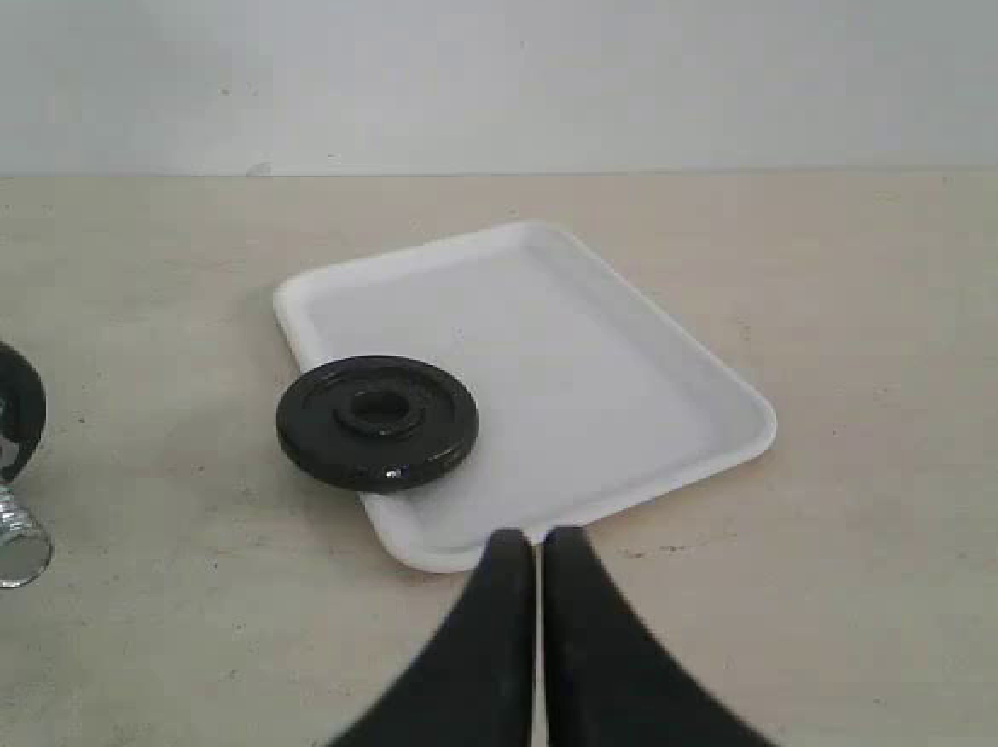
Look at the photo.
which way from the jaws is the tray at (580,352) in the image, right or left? right
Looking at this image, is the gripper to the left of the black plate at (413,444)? no
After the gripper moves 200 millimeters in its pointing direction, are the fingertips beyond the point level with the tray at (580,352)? no
